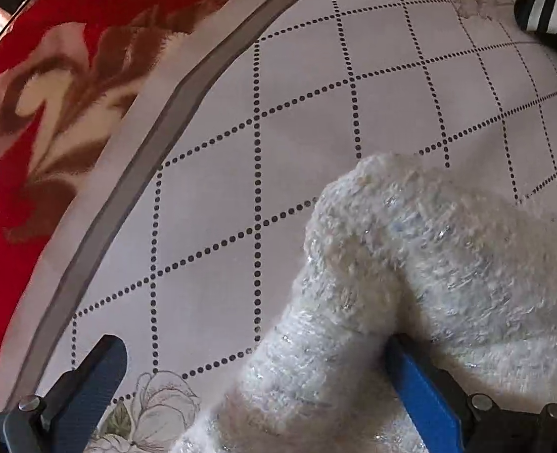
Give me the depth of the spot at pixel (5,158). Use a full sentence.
The camera is separated from the spot at pixel (5,158) by 182 mm.
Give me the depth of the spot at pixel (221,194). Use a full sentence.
The camera is separated from the spot at pixel (221,194) by 162 mm.
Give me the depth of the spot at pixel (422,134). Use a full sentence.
The camera is separated from the spot at pixel (422,134) by 163 mm.
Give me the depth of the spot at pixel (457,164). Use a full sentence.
The camera is separated from the spot at pixel (457,164) by 158 mm.
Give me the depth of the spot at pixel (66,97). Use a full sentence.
The camera is separated from the spot at pixel (66,97) by 188 mm.
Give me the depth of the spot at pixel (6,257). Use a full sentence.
The camera is separated from the spot at pixel (6,257) by 163 mm.
